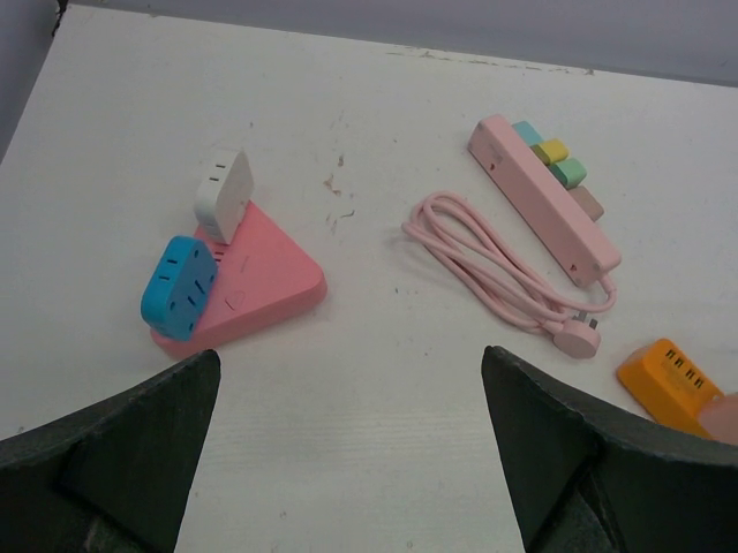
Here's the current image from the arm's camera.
- What's the depth of pixel (573,376) in this frame, in centimeters? Just the number.
= 39.9
- What's the depth of pixel (136,186) in this frame, in centimeters? Just the number.
= 41.3
- What's the depth of pixel (268,377) in this frame, in centimeters? Just the number.
= 35.5
- What's the depth of pixel (617,97) in this frame, in centimeters? Just the number.
= 59.2
- What's the depth of pixel (717,436) in this frame, in centimeters? Just the number.
= 34.1
- What's the depth of pixel (573,457) in this frame, in centimeters? Just the number.
= 8.6
- What depth does the camera see pixel (560,335) at, in centimeters? Just the number.
= 39.3
